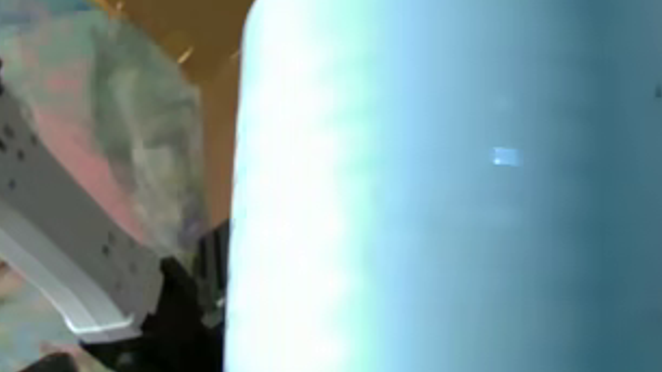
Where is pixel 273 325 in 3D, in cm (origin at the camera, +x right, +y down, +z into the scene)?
(-0.6, 1.6, 8.2)

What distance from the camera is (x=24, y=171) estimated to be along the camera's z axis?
1.377 ft

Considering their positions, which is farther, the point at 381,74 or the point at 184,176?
the point at 184,176

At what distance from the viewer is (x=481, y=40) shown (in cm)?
7.8

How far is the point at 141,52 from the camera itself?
1038mm

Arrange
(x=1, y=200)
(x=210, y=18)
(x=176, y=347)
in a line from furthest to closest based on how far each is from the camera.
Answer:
(x=210, y=18)
(x=176, y=347)
(x=1, y=200)

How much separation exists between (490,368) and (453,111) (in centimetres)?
2.7

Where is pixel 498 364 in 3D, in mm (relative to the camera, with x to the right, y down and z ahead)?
(17, 18, 69)

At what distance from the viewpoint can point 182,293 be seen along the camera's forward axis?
1.847 feet

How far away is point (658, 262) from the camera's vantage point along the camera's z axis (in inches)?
3.01

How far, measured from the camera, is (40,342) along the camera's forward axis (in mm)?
1423

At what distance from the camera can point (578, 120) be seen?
7.6 centimetres

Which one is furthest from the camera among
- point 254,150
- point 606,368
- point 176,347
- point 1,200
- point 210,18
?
point 210,18

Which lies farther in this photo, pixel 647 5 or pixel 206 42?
pixel 206 42

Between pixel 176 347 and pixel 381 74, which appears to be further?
pixel 176 347

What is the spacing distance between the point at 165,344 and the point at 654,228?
490 mm

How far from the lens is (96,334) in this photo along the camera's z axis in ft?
1.620

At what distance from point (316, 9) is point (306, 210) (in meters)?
0.026

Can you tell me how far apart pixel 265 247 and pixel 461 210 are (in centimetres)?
2.6

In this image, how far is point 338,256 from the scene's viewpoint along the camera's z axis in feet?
0.253

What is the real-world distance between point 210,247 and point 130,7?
0.403 meters

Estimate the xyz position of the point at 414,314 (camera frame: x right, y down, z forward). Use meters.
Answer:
(0.009, 0.013, 0.072)
